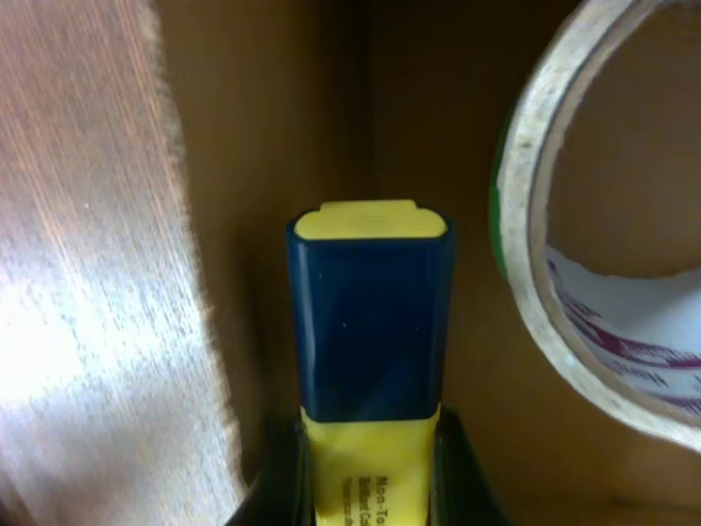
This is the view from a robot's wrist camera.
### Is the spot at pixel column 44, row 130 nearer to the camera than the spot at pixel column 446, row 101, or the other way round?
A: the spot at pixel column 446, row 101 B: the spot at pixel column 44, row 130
A

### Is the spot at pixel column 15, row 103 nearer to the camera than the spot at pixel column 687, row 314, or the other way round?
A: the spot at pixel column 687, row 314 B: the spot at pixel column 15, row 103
A

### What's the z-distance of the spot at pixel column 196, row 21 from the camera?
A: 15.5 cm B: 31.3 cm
A

